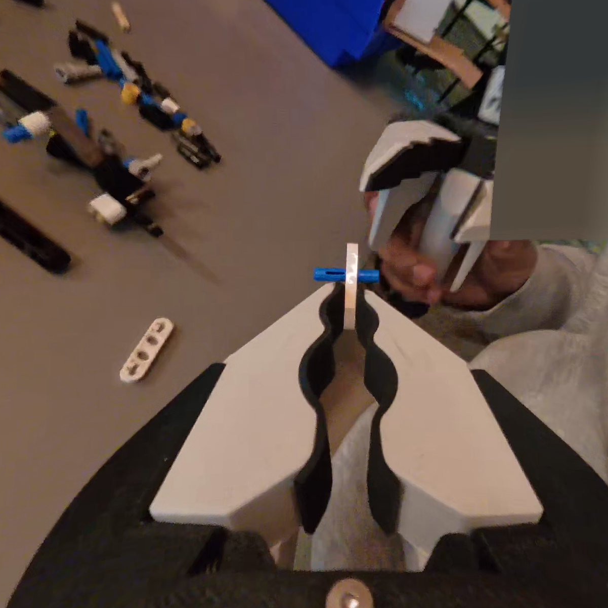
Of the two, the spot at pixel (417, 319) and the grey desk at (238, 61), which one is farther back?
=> the grey desk at (238, 61)
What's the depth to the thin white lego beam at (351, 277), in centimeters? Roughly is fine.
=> roughly 14 centimeters
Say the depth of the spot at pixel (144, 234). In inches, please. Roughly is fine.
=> roughly 8 inches
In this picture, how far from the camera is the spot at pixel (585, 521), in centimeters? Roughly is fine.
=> roughly 6 centimeters
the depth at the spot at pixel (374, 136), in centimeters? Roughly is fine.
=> roughly 41 centimeters
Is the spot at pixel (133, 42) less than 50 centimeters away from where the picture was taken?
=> yes
